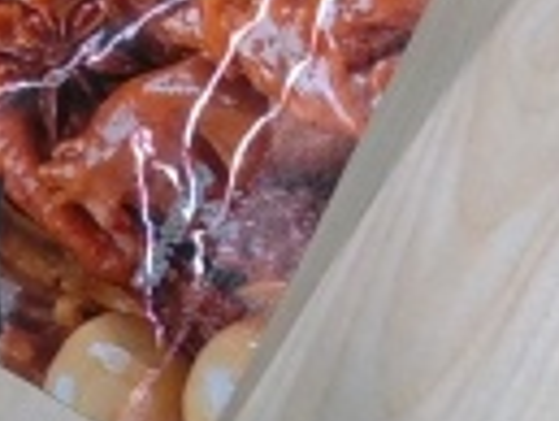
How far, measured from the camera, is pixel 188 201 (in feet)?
0.56

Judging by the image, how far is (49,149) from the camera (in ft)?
0.56

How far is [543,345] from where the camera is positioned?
17.9 cm

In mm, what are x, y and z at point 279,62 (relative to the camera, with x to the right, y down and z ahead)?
(0, -29, 183)

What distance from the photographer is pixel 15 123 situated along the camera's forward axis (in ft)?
0.56

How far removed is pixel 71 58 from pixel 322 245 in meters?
0.06

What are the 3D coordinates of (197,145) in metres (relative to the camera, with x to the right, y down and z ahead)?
(-0.016, -0.012, 0.175)

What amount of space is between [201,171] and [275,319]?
0.03 metres

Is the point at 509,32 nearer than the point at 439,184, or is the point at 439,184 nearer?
the point at 439,184

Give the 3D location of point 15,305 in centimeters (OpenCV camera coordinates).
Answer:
(-4.7, 1.7, 16.6)

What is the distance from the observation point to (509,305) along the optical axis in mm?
183

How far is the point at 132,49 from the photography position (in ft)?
0.58

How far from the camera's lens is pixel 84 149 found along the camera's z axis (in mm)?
170

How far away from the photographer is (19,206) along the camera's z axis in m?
0.17

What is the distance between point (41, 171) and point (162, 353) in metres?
0.04

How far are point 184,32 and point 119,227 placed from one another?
0.134 feet

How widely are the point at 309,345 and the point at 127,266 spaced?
0.117ft

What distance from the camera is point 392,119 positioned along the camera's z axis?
0.671ft

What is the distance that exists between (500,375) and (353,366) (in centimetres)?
2.7
